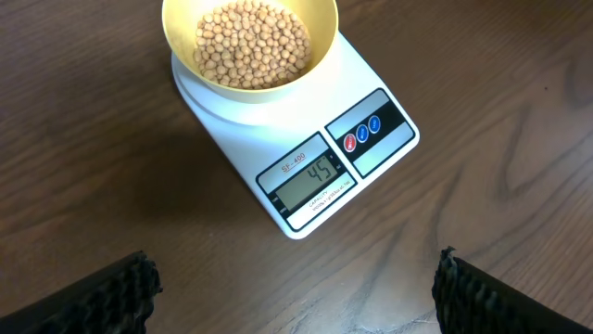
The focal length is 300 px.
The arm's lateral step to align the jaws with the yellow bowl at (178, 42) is 8.1 centimeters to the left.
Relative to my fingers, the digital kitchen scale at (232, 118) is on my left.
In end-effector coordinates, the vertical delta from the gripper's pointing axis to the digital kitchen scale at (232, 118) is 0.5 centimeters up.
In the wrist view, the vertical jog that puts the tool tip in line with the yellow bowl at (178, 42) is 6.0 centimeters up.
